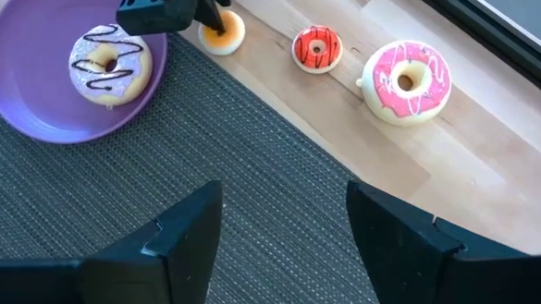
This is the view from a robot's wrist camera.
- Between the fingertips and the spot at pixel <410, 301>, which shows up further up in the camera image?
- the fingertips
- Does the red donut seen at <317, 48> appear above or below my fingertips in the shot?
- above
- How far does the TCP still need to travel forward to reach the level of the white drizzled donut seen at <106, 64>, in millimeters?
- approximately 229 mm
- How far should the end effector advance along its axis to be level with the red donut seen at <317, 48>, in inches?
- approximately 9.1 in
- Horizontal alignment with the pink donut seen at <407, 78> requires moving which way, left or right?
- right
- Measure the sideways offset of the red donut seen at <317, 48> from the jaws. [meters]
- right: 0.046 m
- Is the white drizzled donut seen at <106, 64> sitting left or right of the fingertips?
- left
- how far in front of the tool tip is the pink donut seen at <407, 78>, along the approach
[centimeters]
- approximately 20.8 cm
